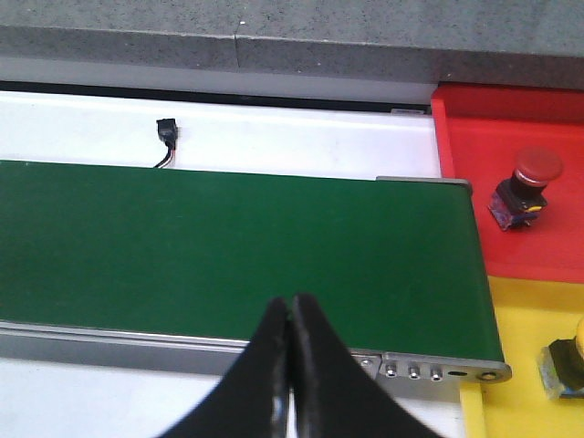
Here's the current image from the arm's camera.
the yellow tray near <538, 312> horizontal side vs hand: right
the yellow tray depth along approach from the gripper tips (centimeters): 22
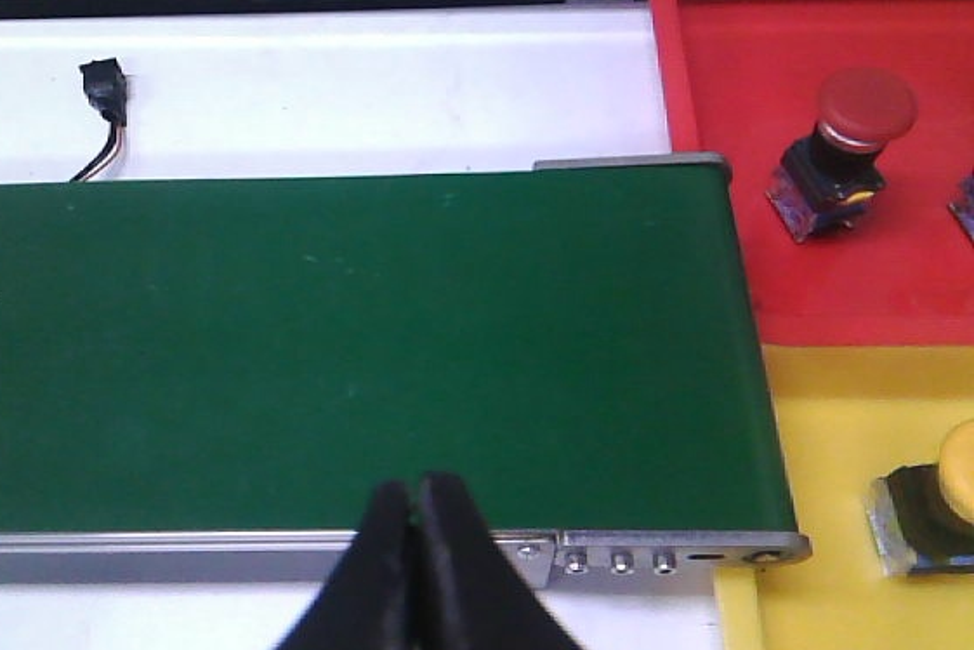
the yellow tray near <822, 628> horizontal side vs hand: right
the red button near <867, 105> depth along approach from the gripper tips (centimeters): 25
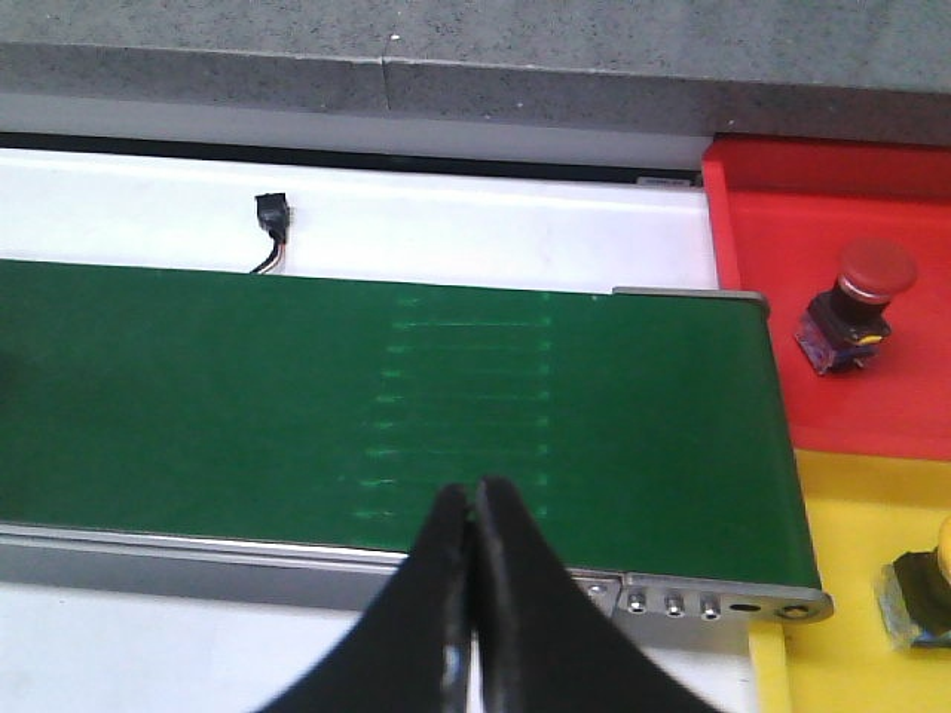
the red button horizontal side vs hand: right
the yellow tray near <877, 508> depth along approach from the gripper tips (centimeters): 22
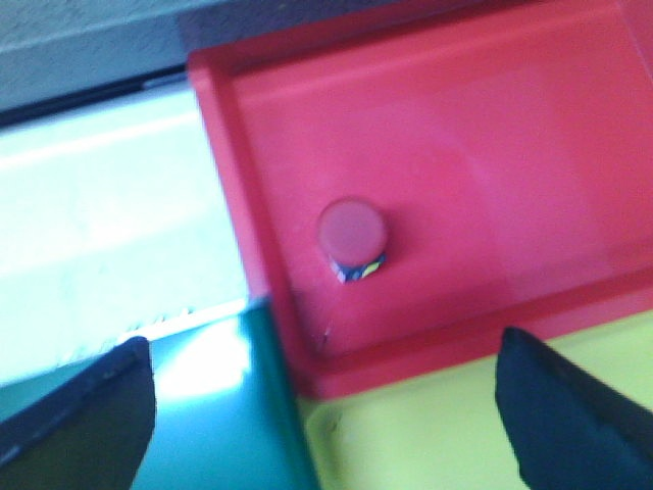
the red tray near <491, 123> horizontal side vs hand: right
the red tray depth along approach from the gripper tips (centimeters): 26
